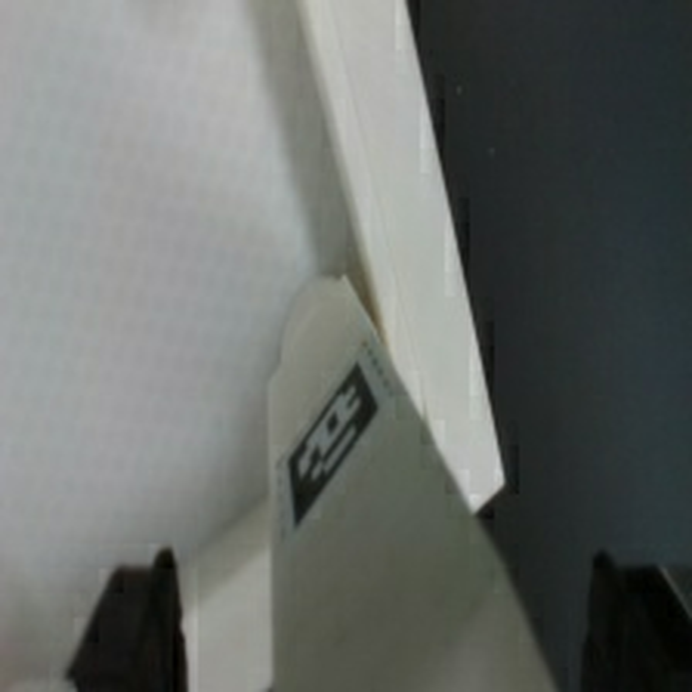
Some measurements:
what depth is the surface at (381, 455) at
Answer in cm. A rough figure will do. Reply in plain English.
Seen from the camera, the surface at (381, 455) lies at a depth of 8 centimetres.

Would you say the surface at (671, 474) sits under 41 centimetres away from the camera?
Yes

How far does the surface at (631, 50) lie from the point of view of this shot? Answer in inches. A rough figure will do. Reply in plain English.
Relative to the camera, the surface at (631, 50) sits at a depth of 7 inches.

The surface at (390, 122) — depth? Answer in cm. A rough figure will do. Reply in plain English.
The camera sees the surface at (390, 122) at a depth of 15 centimetres.

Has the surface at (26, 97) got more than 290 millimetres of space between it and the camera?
No

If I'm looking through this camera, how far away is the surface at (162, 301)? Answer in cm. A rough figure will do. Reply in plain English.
From the viewpoint of this photo, the surface at (162, 301) is 17 centimetres away.

